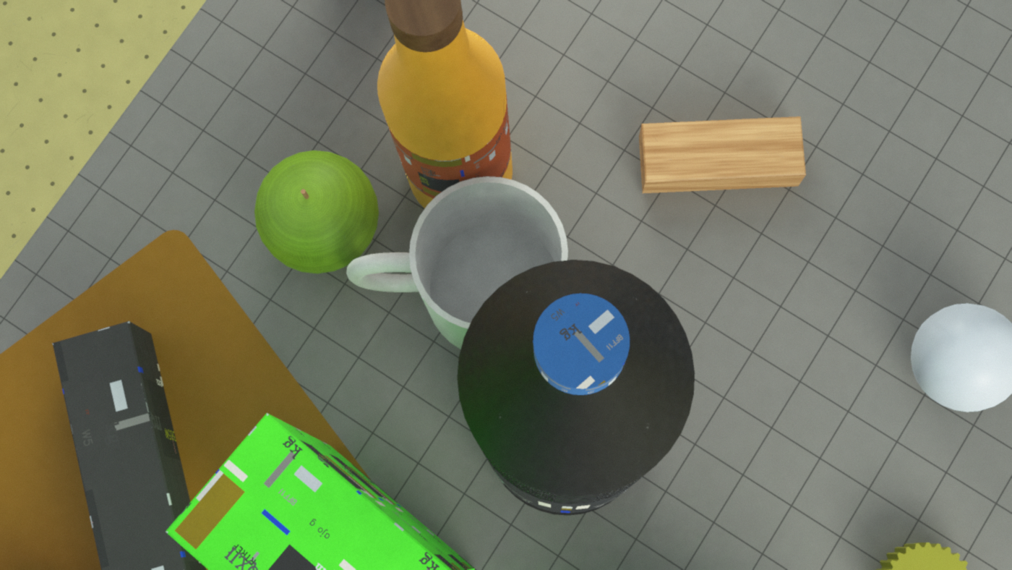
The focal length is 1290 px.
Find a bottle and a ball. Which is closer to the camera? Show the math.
Bottle: at (443, 98), depth ≈ 56.8 cm
Ball: at (964, 357), depth ≈ 65.2 cm
Depths: 56.8 < 65.2
Answer: bottle
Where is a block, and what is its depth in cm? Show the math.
Location: (721, 155)
Opposite edges: (640, 158), (803, 151)
Size in pixels = √((803 - 640)² + (158 - 151)²) = 163 px
Physical size ≈ 8.9 cm
Distance from the camera = focal length · physical size / size in pixels = 1290 · 8.9 / 163 = 70.4 cm
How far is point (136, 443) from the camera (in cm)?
66.9
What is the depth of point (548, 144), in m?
0.739
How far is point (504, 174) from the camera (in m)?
0.699
